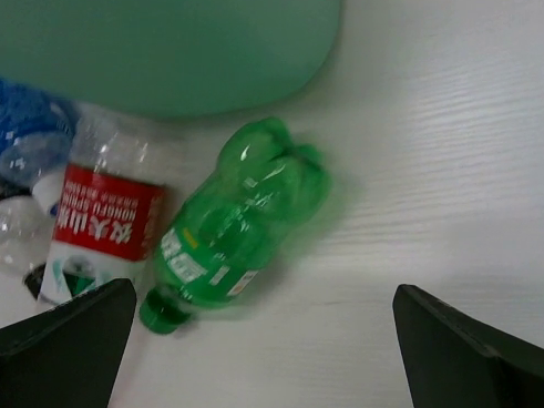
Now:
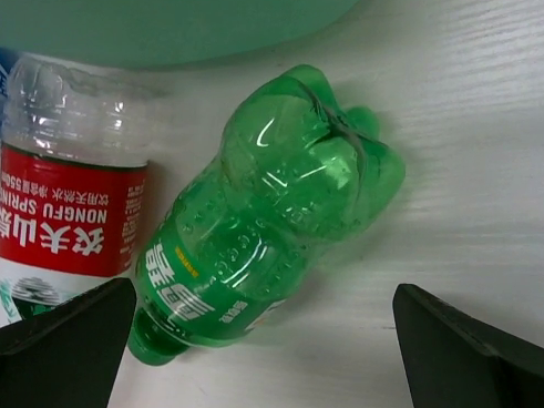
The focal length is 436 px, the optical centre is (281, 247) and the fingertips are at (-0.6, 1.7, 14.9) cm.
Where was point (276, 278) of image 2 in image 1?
[249, 250]
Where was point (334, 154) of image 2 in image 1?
[285, 164]
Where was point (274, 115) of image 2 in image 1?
[250, 142]
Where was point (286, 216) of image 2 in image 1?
[255, 202]
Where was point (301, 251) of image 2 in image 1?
[267, 229]
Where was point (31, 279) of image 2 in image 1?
[78, 257]
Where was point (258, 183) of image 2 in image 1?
[239, 182]
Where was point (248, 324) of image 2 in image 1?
[230, 288]
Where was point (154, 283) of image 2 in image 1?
[167, 256]
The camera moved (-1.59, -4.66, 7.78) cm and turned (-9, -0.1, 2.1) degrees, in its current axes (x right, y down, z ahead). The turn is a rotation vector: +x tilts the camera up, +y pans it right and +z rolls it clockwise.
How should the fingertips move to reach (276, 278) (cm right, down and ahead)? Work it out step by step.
Same point in image 1: (249, 250)
Lens distortion: small
With the camera's turn undone = (249, 250) rotated by (9, 0.1, -2.1) degrees = (248, 182)
Parallax in y = 182 - 278 = -96 px
Pixels from centre = 182 - 247 = -65 px
Depth = (focal length * move down - pixels from centre * move ahead) / parallax = (436 * (-4.66) - (-65) * 7.78) / (-96) = (-2031.76 - (-505.7)) / (-96) = -1526.06 / (-96) = 15.9 cm
Right of the camera = (x - centre x) * depth / focal length = (276 - 281) * 15.9 / 436 = -0.2 cm
Down from the camera = (y - centre y) * depth / focal length = (278 - 247) * 15.9 / 436 = 1.1 cm
Offset = (right, down, depth) - fingertips = (-0.2, 1.1, 15.9) - (-0.6, 1.7, 14.9) = (0.4, -0.6, 1.0) cm
Between the fingers? maybe
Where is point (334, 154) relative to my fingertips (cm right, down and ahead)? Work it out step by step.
Same point in image 1: (285, 164)
Lens distortion: small
With the camera's turn undone = (285, 164) rotated by (9, 0.1, -2.1) degrees = (281, 90)
Parallax in y = 90 - 154 = -64 px
Pixels from centre = 90 - 247 = -157 px
Depth = (focal length * move down - pixels from centre * move ahead) / parallax = (436 * (-4.66) - (-157) * 7.78) / (-64) = (-2031.76 - (-1221.46)) / (-64) = -810.3 / (-64) = 12.7 cm
Right of the camera = (x - centre x) * depth / focal length = (334 - 281) * 12.7 / 436 = 1.5 cm
Down from the camera = (y - centre y) * depth / focal length = (154 - 247) * 12.7 / 436 = -2.7 cm
Offset = (right, down, depth) - fingertips = (1.5, -2.7, 12.7) - (-0.6, 1.7, 14.9) = (2.1, -4.4, -2.2) cm
Between the fingers? no
